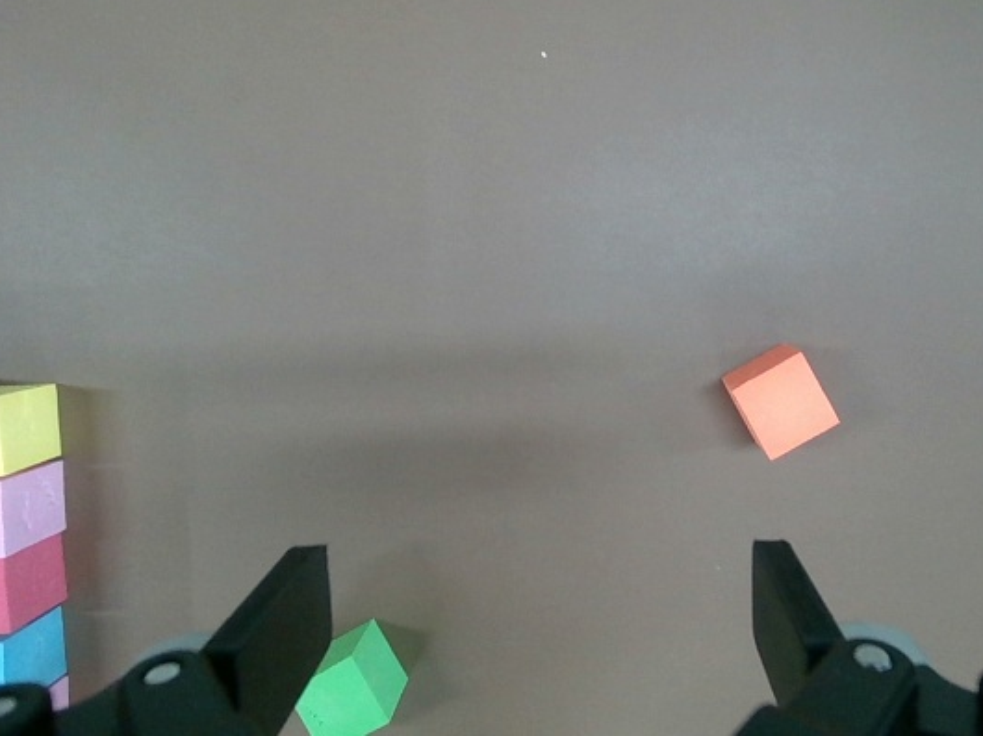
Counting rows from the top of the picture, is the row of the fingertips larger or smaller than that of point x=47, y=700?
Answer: Smaller.
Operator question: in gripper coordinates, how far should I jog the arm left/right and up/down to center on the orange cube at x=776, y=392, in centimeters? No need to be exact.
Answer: Right by 15 centimeters, down by 6 centimeters.
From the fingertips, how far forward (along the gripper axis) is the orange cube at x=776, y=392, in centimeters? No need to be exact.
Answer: Approximately 37 centimeters.
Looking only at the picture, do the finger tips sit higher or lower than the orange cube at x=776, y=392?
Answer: Lower.
